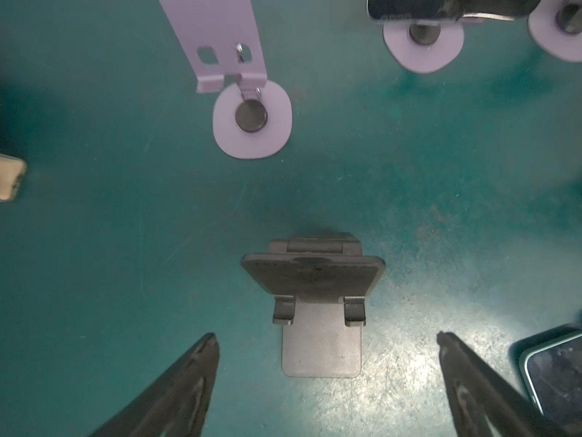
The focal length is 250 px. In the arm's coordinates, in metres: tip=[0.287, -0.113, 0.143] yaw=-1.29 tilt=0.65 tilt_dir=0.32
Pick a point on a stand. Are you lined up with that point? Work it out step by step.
Stand: pixel (316, 279)
Where the gripper would land if lowered vertically: (329, 295)
Gap right in the picture ≈ -0.006 m
Gap up in the picture ≈ 0.022 m
Picture right, in the arm's axes = (cos(yaw), sin(yaw)) = (cos(-1.29), sin(-1.29)) = (0.277, -0.961)
Picture up, in the arm's axes = (-sin(yaw), cos(yaw)) = (0.961, 0.277)
Move = gap right * picture right + gap up * picture up = -0.006 * (0.277, -0.961) + 0.022 * (0.961, 0.277) = (0.019, 0.012) m
Goal = tip + move = (0.287, -0.113) + (0.019, 0.012) = (0.306, -0.101) m
Distance to move = sqrt(0.019^2 + 0.012^2) = 0.022 m
Lined up (within 0.02 m)? 0.022 >= 0.02, so no
